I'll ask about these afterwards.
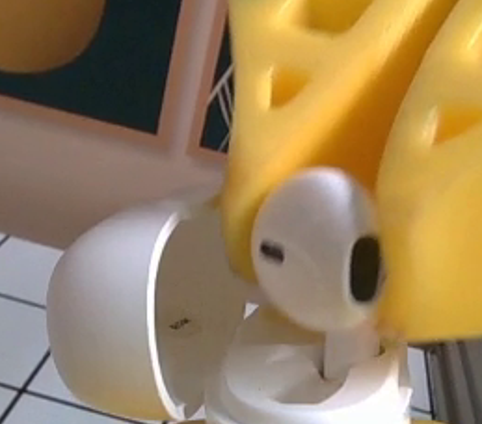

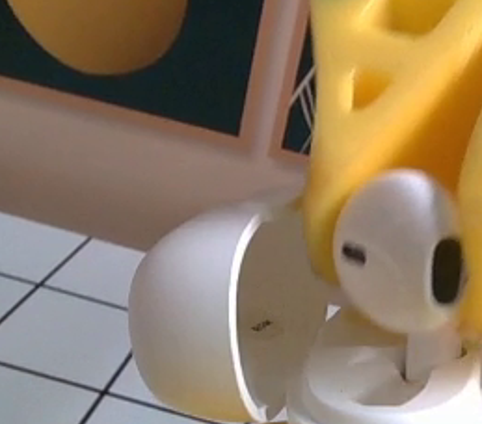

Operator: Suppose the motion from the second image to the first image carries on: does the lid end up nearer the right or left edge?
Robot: left
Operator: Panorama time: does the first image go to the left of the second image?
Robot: no
